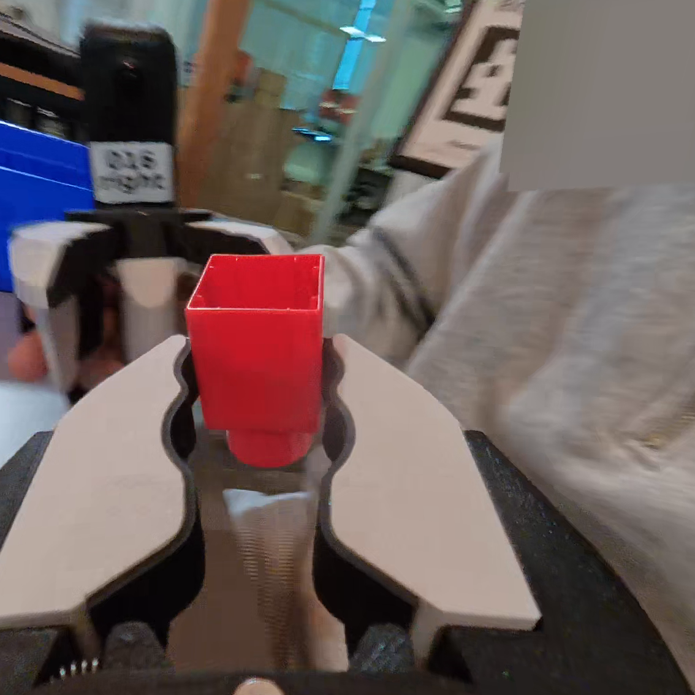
Prompt: How much farther away does the point at [393, 195] sit than the point at [334, 494]?
Response: 316.7 centimeters

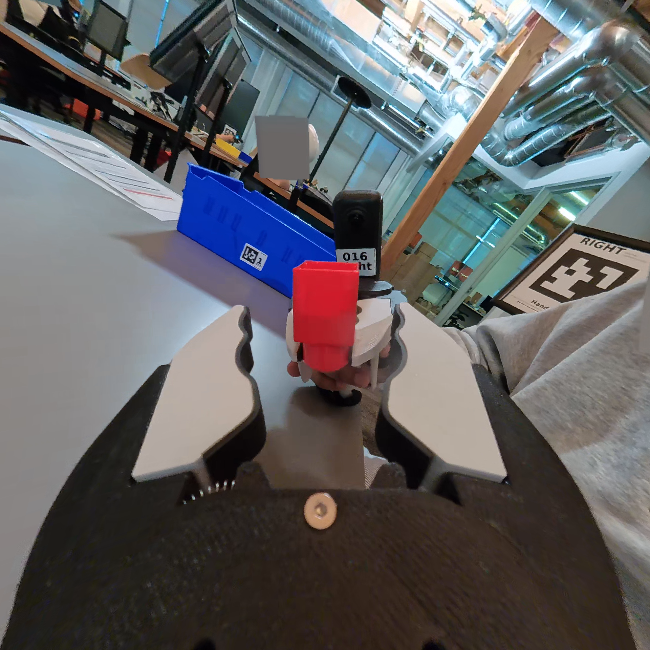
Prompt: How much farther away does the point at [529, 212] sit than the framed marker board located at [580, 277]?
Response: 269.6 centimeters

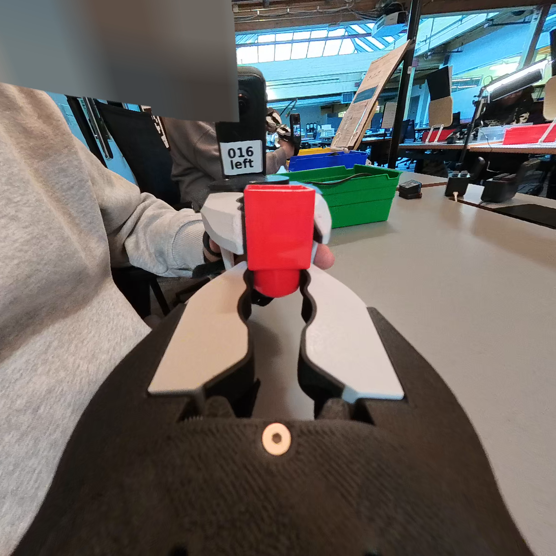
Prompt: How much farther away does the green bin located at [355, 195] sit than the point at [452, 325]?
Response: 23.7 centimeters

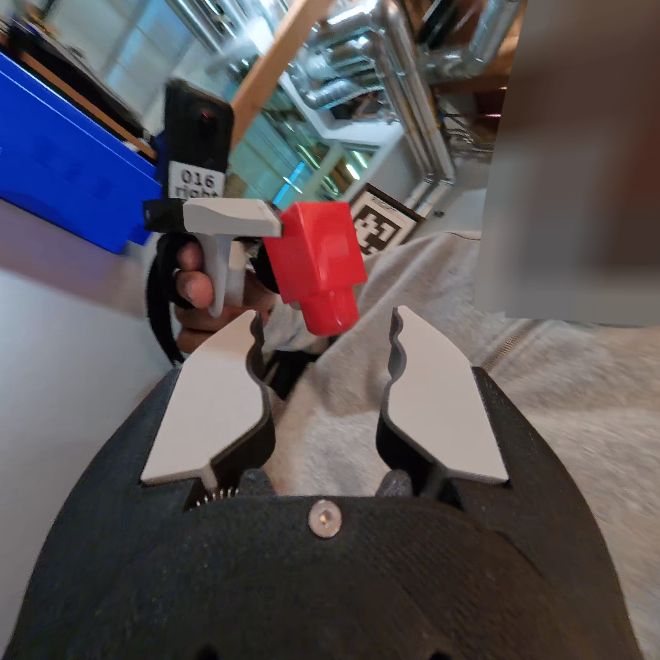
Prompt: How much farther away does the blue bin located at [61, 171] sit than the grey table located at [53, 357]?
Response: 10.7 centimeters

